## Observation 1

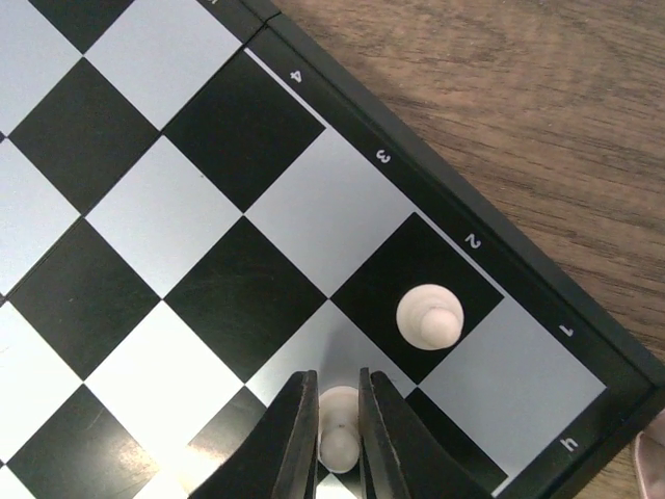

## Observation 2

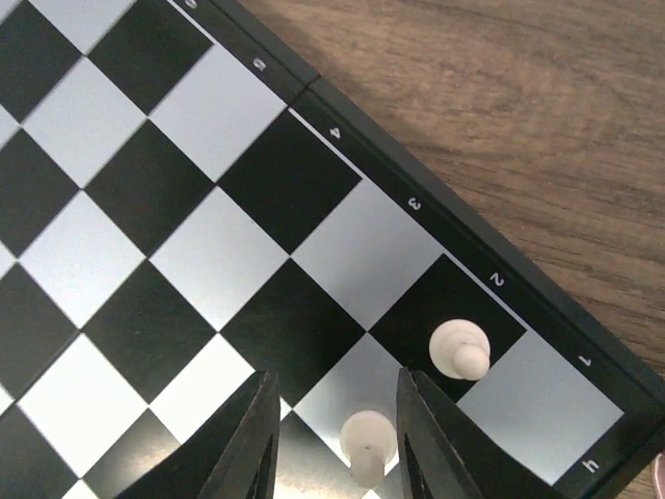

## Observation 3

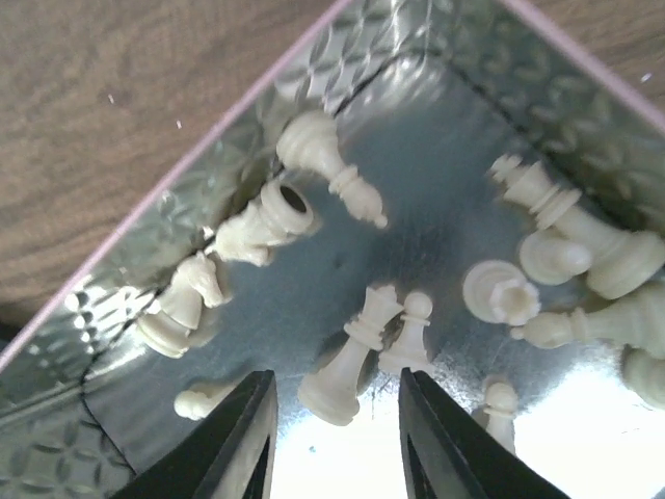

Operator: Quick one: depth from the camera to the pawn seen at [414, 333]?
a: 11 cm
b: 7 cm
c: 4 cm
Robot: a
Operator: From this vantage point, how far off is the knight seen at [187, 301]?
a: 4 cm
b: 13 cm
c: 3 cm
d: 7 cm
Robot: b
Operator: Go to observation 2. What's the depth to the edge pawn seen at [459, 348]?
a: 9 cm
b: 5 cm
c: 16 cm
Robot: a
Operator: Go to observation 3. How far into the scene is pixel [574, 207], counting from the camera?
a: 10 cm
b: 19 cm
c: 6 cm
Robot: a
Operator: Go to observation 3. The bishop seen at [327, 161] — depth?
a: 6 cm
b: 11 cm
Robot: b
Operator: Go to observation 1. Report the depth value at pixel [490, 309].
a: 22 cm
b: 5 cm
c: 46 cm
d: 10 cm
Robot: d
